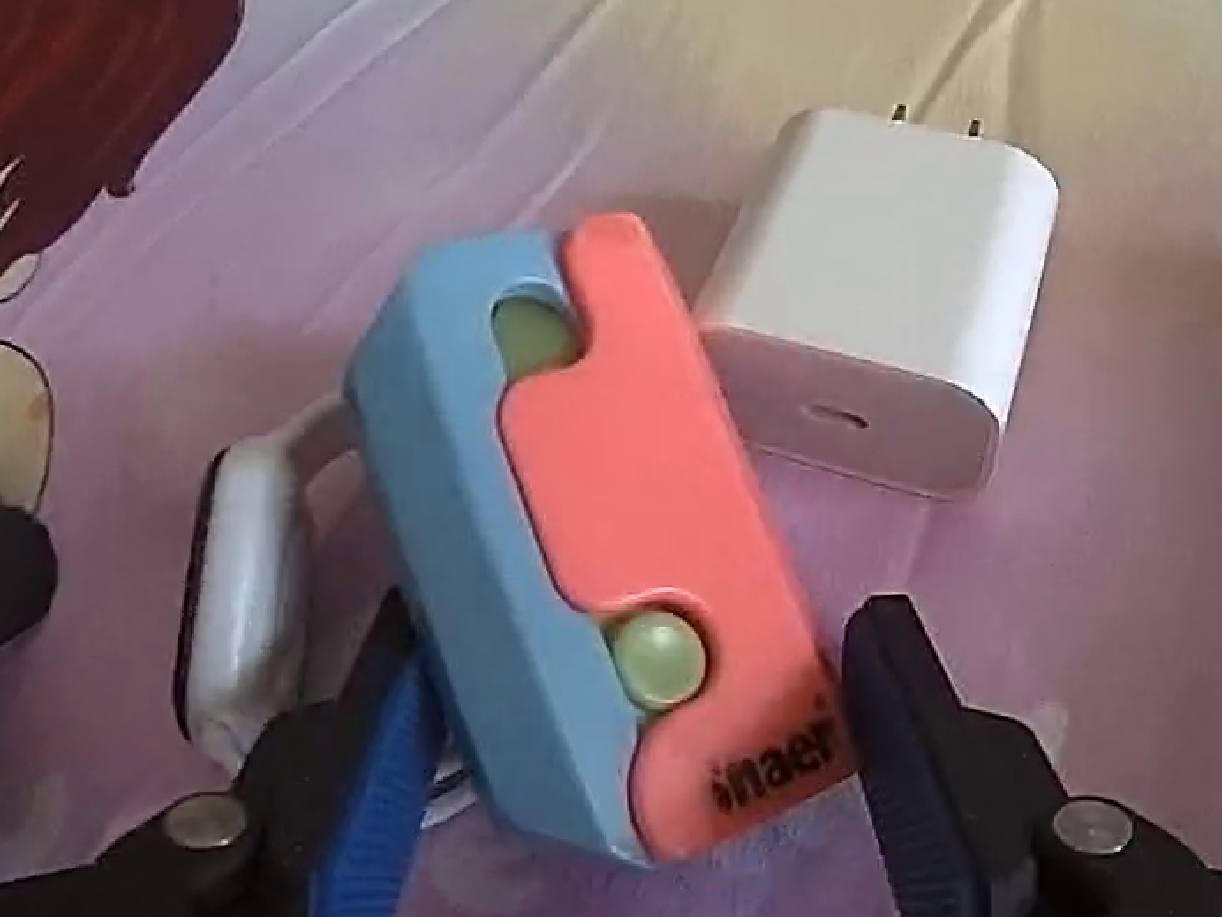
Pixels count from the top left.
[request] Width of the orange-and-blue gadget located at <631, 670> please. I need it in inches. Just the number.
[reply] 1.4
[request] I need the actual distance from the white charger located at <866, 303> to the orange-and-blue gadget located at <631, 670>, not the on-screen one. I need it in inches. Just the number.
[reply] 2.1
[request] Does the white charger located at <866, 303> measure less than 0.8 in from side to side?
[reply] No.
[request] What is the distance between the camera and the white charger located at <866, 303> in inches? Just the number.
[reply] 5.1
